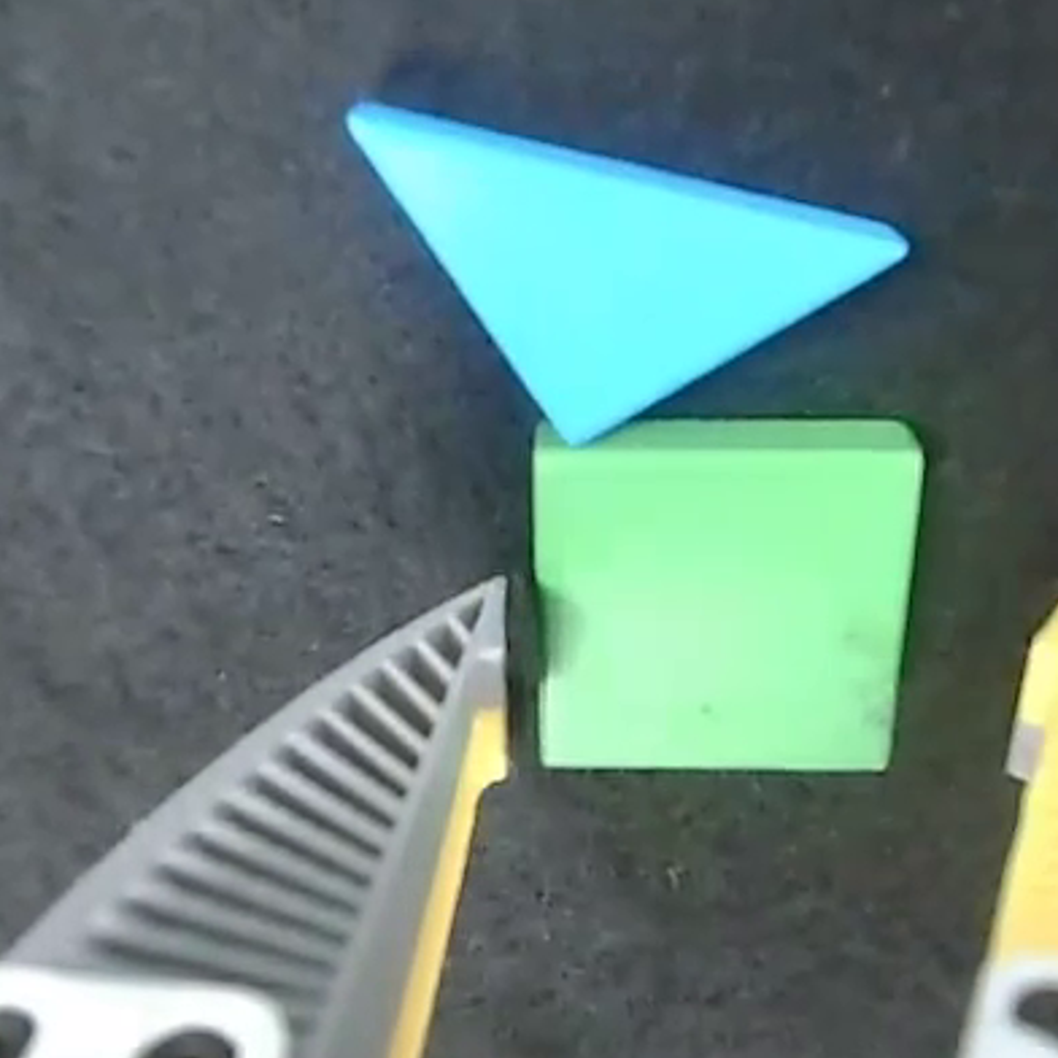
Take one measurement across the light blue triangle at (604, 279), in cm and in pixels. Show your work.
True size ≈ 2.5 cm
Edge pixels: (567, 440), (632, 164)
Apparent size = √((632 - 567)² + (440 - 164)²) = 284 px
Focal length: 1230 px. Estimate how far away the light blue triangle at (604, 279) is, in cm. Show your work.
Depth = focal length · true size / apparent size = 1230 · 2.5 / 284 = 10.8 cm
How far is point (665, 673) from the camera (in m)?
0.116
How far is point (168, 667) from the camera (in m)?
0.118
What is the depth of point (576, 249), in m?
0.100
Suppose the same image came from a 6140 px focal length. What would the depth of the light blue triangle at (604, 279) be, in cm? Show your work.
Depth = focal length · true size / apparent size = 6140 · 2.5 / 284 = 54.0 cm
